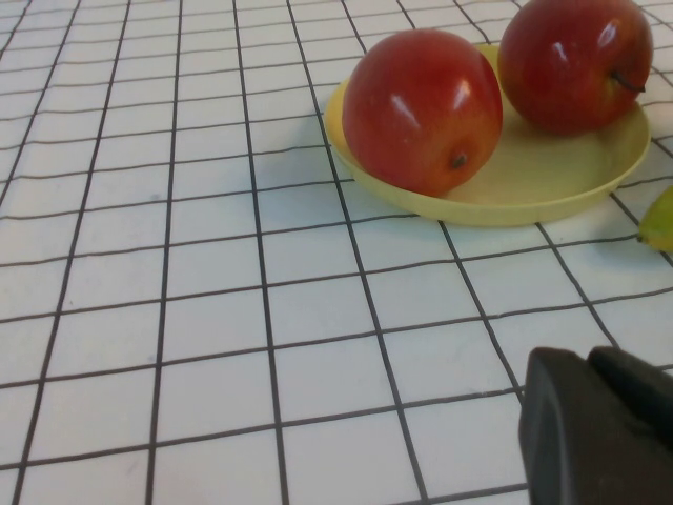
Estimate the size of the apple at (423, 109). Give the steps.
Actual size ≈ 7.5 cm
Endpoints: (398, 187), (448, 34)
Size in the image = sqrt((448 - 398)^2 + (187 - 34)^2) = 161 px
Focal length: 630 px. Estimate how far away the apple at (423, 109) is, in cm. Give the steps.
Distance from the camera = focal length * actual size / size in the image = 630 * 7.5 / 161 = 29.3 cm
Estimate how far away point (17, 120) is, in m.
0.419
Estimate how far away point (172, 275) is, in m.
0.304
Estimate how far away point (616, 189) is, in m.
0.334
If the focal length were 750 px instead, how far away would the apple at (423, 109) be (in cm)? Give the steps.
Distance from the camera = focal length * actual size / size in the image = 750 * 7.5 / 161 = 34.9 cm
